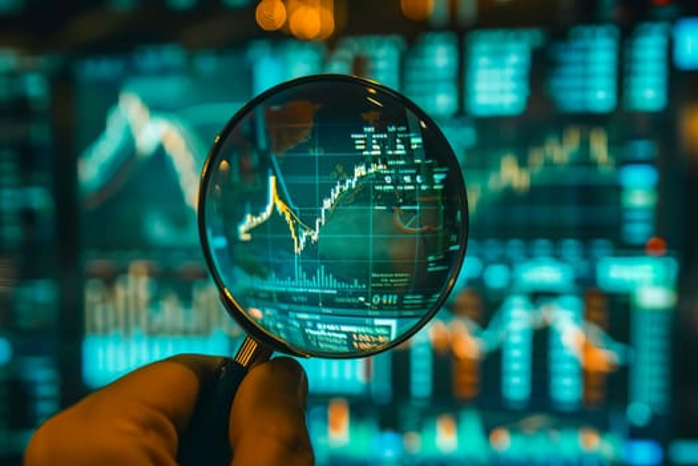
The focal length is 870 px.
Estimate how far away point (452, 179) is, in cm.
23.2
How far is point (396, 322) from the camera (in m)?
0.235
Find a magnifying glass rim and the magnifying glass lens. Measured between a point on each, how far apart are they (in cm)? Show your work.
Magnifying glass rim: pixel (210, 260), depth ≈ 23.4 cm
Magnifying glass lens: pixel (333, 216), depth ≈ 23.1 cm
Difference in the image plane ≈ 3.5 cm
Depth difference = 23.4 − 23.1 = 0.3 cm
Straight-line distance = √(difference in the image plane² + depth difference²) = √(3.5² + 0.3²) = 3.5 cm
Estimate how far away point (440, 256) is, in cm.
23.4
